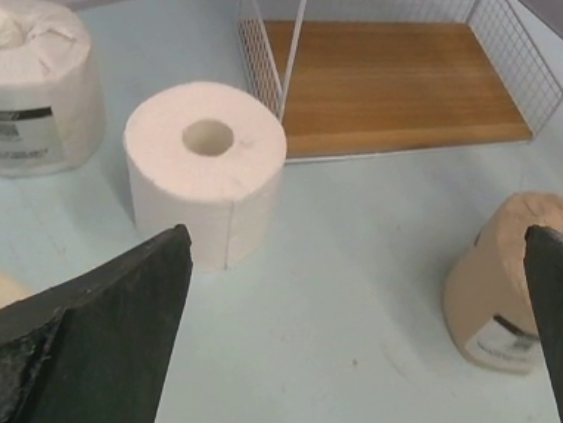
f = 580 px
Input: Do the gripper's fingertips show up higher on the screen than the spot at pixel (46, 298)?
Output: Yes.
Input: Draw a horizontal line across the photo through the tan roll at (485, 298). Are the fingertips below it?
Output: No.
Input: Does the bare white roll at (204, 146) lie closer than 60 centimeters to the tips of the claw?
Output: yes
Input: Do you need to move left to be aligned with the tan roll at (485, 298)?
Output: no
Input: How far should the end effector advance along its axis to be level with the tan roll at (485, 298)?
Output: 11.6 centimeters more.
